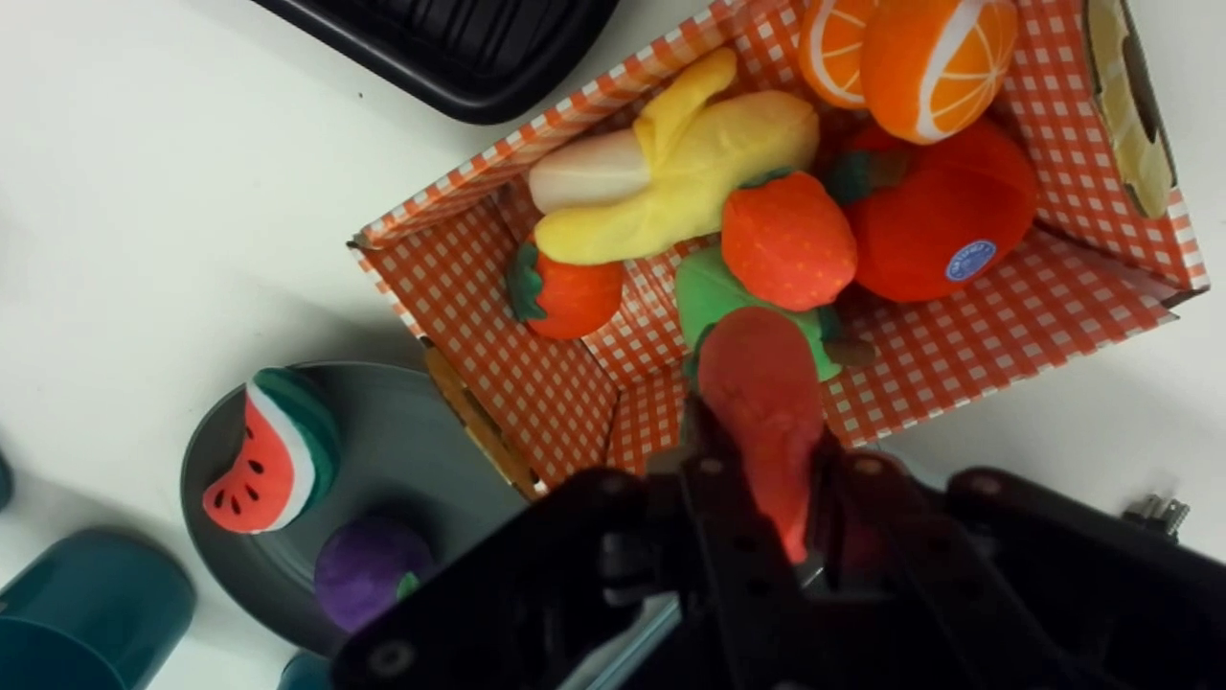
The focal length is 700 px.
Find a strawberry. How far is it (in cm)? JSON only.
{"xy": [787, 239], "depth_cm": 26.4}
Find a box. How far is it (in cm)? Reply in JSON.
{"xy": [509, 334], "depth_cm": 32.8}
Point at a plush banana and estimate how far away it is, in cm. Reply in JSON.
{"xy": [691, 172], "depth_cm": 28.5}
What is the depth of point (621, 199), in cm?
29.0
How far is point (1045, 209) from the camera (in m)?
0.304
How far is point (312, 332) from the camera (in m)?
0.407
